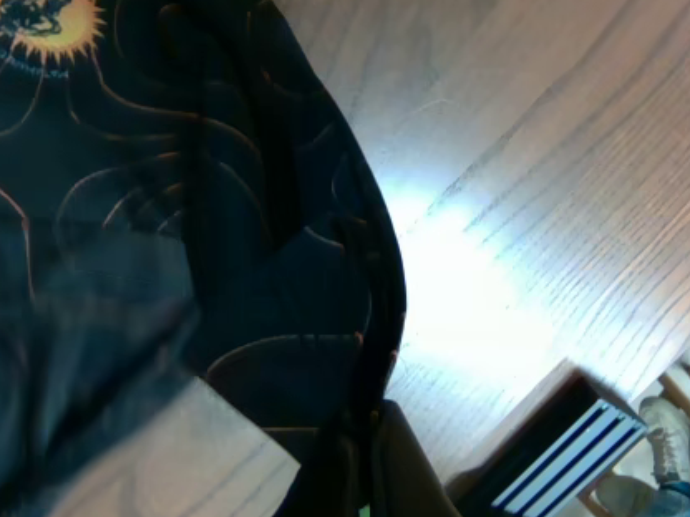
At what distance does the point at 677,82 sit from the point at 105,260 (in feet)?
0.914

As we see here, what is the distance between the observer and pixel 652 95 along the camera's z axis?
0.834 feet

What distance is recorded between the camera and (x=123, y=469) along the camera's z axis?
0.953ft

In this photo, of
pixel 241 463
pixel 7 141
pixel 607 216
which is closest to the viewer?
pixel 7 141

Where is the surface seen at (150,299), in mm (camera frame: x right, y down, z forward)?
(-86, 18, 242)

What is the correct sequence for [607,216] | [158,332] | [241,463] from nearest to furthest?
[158,332], [607,216], [241,463]

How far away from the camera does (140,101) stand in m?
0.206

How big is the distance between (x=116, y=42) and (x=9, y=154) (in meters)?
0.059

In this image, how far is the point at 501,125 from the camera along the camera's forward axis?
0.800 ft

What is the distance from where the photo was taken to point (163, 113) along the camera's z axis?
21.0 cm

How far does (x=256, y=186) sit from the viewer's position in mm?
223

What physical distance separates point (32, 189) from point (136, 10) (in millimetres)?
80

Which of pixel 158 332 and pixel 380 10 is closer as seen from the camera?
pixel 380 10

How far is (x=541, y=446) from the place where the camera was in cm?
34.2

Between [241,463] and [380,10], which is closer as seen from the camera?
[380,10]

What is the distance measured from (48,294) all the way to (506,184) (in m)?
0.213

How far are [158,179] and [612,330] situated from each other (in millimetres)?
275

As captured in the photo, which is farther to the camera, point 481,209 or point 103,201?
point 481,209

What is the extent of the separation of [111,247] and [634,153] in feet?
0.831

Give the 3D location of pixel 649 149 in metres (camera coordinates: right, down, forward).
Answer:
(0.156, -0.056, 0.269)

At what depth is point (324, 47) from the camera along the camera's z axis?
0.692ft

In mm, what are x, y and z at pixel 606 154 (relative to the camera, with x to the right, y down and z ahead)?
(131, -52, 264)

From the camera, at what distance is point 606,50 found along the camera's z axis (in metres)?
0.237
